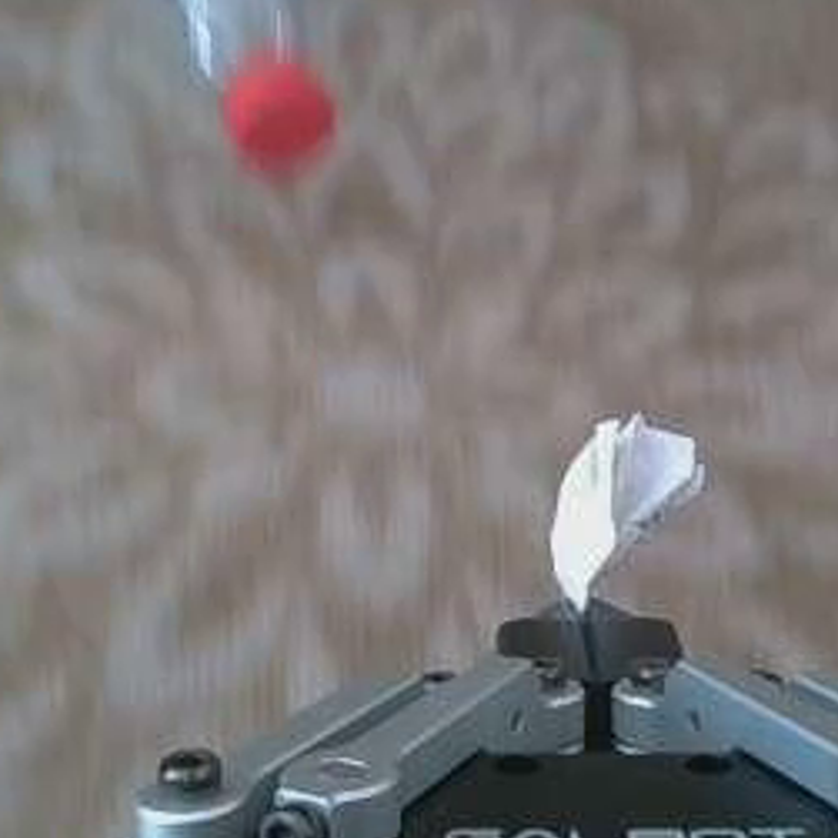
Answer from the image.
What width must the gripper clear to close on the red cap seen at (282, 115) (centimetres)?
2.9cm.

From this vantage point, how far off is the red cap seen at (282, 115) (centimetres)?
36.8cm.

